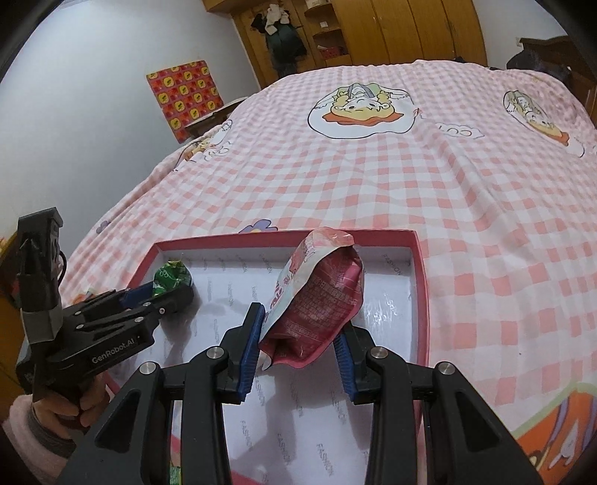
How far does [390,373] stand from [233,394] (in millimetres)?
51

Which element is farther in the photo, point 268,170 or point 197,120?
point 197,120

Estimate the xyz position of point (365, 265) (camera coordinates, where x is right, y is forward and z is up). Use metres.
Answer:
(0.048, 0.163, -0.011)

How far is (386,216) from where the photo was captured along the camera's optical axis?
0.666 ft

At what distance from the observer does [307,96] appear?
0.57 meters

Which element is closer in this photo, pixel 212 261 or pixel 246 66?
pixel 212 261

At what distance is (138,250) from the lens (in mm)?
281

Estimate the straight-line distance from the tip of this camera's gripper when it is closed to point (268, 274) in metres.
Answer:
0.07

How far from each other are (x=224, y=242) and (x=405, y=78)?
0.69 metres

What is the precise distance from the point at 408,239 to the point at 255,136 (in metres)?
0.47

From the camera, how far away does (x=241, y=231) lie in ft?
0.85

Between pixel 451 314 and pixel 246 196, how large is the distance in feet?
0.93

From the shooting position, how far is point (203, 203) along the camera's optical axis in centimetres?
32.9

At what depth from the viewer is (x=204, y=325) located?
0.581 ft

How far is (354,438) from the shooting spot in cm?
9.4

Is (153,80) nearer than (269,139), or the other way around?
(269,139)

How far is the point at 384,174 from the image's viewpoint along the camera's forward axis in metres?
0.27

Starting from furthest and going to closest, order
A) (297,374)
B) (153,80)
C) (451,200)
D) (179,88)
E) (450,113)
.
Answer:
1. (179,88)
2. (153,80)
3. (450,113)
4. (451,200)
5. (297,374)

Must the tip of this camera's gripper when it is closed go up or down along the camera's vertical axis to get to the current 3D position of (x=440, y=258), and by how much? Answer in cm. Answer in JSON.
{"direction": "up", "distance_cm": 3.1}

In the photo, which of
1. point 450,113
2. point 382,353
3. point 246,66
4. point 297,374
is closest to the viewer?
point 382,353

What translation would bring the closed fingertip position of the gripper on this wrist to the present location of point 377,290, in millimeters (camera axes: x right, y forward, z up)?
(53, 20, 9)

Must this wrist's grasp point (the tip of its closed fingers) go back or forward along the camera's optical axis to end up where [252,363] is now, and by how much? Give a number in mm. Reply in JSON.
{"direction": "back", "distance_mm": 50}

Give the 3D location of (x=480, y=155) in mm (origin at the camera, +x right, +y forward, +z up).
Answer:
(274, 243, 145)

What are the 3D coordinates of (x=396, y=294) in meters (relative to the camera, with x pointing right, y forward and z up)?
(0.065, 0.143, -0.030)

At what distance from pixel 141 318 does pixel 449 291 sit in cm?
20.4

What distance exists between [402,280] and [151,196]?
1.863 feet

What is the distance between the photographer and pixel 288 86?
647 mm
